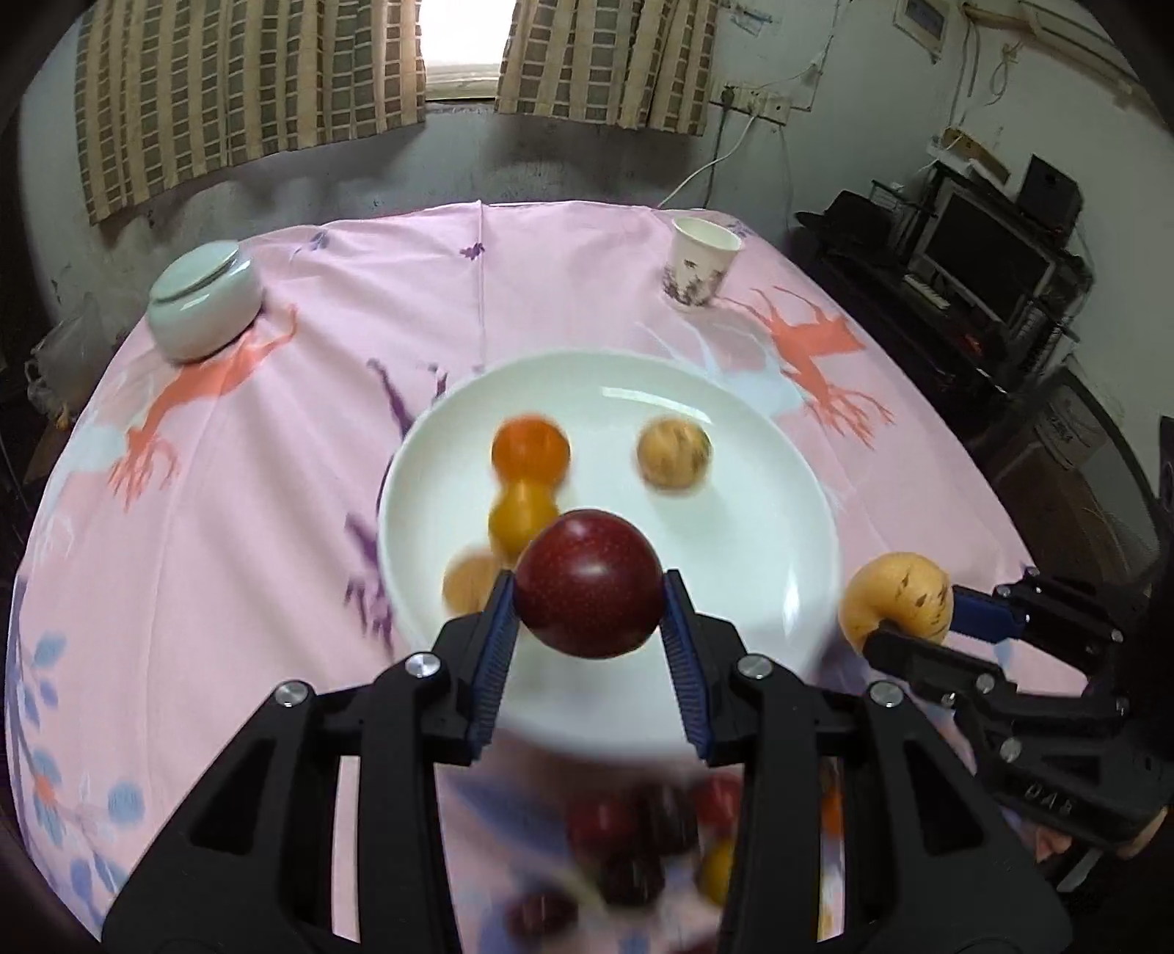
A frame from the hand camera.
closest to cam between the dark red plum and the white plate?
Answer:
the dark red plum
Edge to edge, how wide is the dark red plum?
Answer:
3.7 cm
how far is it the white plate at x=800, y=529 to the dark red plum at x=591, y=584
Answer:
20.2 cm
